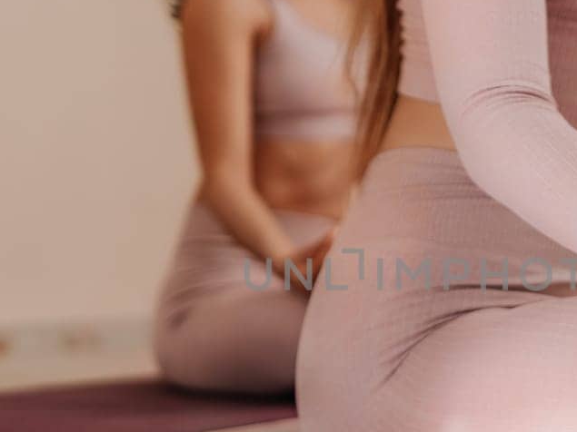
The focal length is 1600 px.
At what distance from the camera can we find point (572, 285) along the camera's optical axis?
52.7 inches

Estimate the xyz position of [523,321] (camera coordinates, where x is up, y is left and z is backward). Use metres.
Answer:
(-0.08, -0.17, -1.17)

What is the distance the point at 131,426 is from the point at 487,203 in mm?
959

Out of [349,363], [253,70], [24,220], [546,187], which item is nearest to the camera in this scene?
[546,187]

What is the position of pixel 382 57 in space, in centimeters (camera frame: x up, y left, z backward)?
(14, -8, -137)

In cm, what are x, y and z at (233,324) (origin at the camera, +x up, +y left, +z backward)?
(-17, 9, -254)

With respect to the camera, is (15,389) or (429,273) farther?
(15,389)

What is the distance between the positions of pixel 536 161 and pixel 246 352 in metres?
1.46

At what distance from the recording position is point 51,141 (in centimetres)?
419

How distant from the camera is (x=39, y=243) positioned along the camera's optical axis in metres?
4.15

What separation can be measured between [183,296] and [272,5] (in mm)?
509

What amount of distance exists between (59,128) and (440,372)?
3108mm

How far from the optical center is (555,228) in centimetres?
109

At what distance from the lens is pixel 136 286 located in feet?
14.6

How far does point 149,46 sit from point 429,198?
3.28 metres

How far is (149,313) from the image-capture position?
176 inches

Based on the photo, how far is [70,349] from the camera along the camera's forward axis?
4.17 metres

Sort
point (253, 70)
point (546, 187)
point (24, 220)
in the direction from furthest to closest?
1. point (24, 220)
2. point (253, 70)
3. point (546, 187)

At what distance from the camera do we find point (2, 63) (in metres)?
4.07

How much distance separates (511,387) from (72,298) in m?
3.18

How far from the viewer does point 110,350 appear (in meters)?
4.12

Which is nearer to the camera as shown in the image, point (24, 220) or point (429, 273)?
point (429, 273)

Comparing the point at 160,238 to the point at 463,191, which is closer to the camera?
the point at 463,191
